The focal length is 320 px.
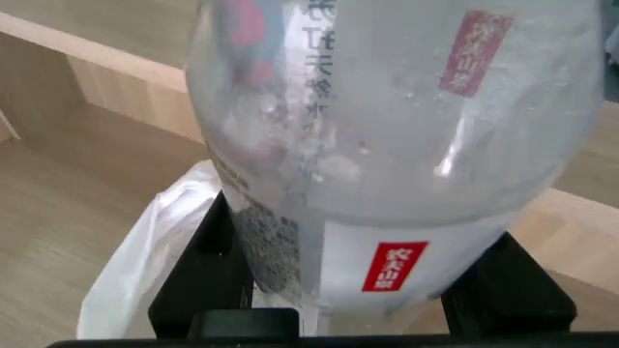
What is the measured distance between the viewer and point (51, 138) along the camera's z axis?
548 millimetres

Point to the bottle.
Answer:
(388, 145)

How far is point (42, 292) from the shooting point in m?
0.376

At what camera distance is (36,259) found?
40.2 centimetres

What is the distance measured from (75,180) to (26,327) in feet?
0.734

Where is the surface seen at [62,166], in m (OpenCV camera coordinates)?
(-0.402, -0.010, 0.509)

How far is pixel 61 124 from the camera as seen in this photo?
0.574 m

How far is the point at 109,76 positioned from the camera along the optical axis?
0.532 m

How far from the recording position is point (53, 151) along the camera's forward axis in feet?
1.733

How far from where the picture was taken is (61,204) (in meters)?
0.462

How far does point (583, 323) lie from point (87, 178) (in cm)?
77.7

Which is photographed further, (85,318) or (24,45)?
(24,45)

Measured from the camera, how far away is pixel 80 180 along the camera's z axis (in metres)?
0.496

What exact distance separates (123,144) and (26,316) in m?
0.294

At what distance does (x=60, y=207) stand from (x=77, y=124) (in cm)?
19.4

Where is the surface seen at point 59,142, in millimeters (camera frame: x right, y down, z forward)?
(-434, -53, 543)
